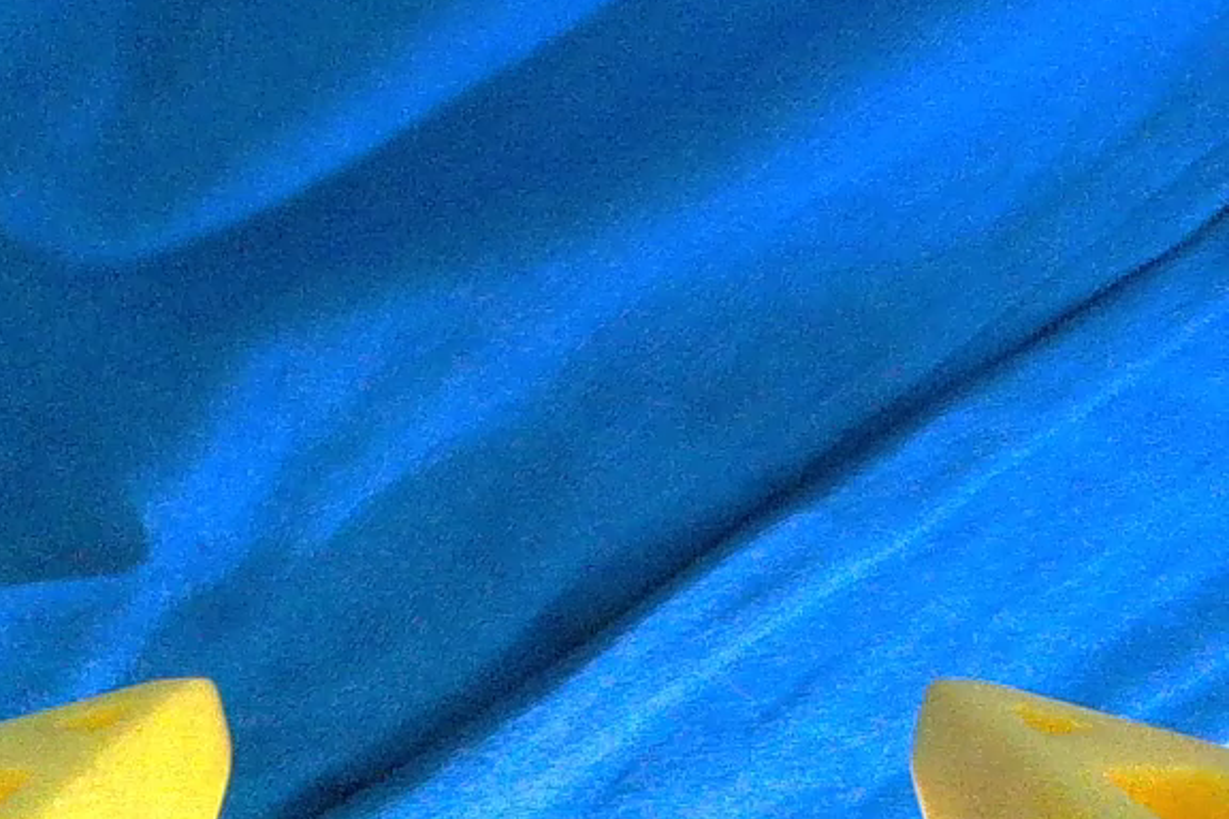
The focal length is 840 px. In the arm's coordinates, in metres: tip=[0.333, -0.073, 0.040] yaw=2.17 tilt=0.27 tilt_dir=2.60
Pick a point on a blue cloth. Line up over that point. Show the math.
Blue cloth: pixel (562, 346)
Where the gripper would land: (521, 602)
Gap right in the picture ≈ 0.005 m
Gap up in the picture ≈ 0.036 m
Picture right, in the arm's axes = (cos(yaw), sin(yaw)) = (cos(2.17), sin(2.17)) = (-0.564, 0.826)
Picture up, in the arm's axes = (-sin(yaw), cos(yaw)) = (-0.826, -0.564)
Move = gap right · picture right + gap up · picture up = 0.005 · (-0.564, 0.826) + 0.036 · (-0.826, -0.564) = (-0.033, -0.016) m
New position = tip + move = (0.333, -0.073) + (-0.033, -0.016) = (0.300, -0.089) m
Length of the move = √((-0.033)² + (-0.016)²) = 0.037 m
Lined up to begin with (within 0.02 m)? 0.037 ≥ 0.02, so no
